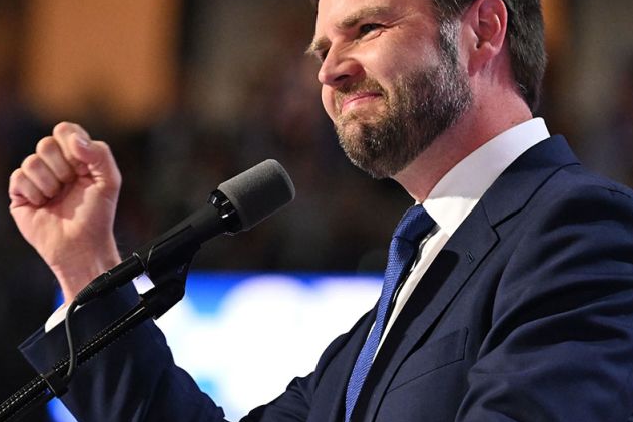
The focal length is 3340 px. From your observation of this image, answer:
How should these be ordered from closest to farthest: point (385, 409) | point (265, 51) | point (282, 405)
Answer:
point (385, 409) → point (282, 405) → point (265, 51)

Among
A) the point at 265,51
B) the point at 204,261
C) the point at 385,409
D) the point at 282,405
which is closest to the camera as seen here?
the point at 385,409

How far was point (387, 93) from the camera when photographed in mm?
3367

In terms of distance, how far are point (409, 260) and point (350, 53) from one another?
0.22 metres

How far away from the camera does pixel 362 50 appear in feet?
11.2

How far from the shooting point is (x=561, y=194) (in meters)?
3.05

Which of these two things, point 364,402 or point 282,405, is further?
point 282,405

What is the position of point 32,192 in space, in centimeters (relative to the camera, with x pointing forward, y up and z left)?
(355, 2, 30)

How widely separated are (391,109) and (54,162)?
39cm

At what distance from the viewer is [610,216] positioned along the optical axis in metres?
3.00

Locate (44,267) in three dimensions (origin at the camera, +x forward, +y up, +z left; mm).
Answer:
(13260, -223, 1080)

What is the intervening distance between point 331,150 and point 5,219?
58.7 inches

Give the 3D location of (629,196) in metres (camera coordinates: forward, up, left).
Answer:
(3.05, 0.01, -0.29)

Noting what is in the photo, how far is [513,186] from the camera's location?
3249 mm

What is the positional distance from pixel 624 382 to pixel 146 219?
37.8ft

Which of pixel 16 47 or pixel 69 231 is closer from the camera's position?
pixel 69 231

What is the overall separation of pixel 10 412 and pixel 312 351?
9096 mm

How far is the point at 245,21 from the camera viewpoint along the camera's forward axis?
19005mm

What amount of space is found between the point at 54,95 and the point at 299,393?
15632 millimetres

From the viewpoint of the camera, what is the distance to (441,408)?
294 cm

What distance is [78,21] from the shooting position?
19.3m

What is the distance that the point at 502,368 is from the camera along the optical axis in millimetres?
2736
